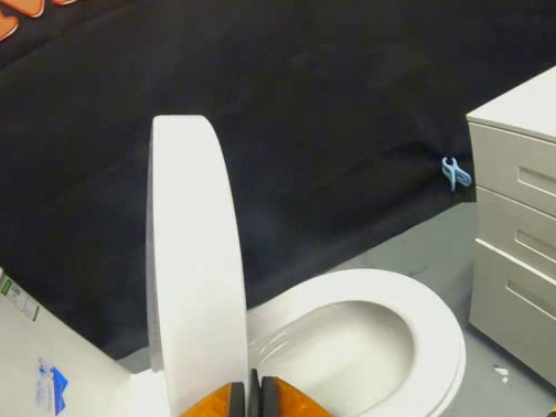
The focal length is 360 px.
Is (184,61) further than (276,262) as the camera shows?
No

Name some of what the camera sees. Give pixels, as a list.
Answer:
- toilet lid [194, 263]

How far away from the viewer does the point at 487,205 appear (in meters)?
0.552

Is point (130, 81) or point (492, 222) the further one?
point (130, 81)

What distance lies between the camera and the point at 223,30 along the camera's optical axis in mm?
852

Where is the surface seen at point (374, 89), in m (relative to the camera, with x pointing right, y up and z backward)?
(0.321, 0.450, -1.081)

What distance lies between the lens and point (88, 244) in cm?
96.8

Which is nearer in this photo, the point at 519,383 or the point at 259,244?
the point at 519,383

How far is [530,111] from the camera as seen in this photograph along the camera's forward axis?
43.9 centimetres

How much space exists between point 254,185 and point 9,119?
2.508ft

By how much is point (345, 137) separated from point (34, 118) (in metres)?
0.933

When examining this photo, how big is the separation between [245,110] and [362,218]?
629 millimetres

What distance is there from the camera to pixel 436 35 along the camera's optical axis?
100.9 centimetres

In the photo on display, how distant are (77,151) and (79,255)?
378 millimetres

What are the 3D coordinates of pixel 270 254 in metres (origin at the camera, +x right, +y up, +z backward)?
(-0.025, -0.186, -1.258)

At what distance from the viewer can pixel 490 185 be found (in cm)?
51.0

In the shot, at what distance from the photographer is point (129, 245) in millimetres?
1025

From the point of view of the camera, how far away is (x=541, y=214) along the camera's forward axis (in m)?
0.429
